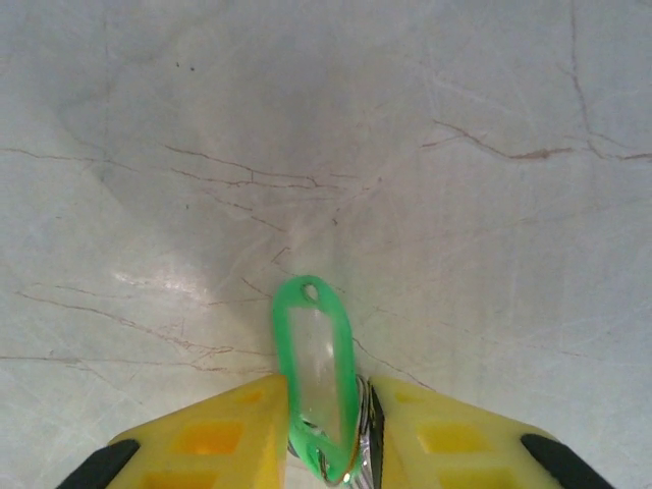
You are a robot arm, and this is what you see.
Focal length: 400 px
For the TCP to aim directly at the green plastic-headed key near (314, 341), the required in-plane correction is 0.1 inches to the left and 0.6 inches up.
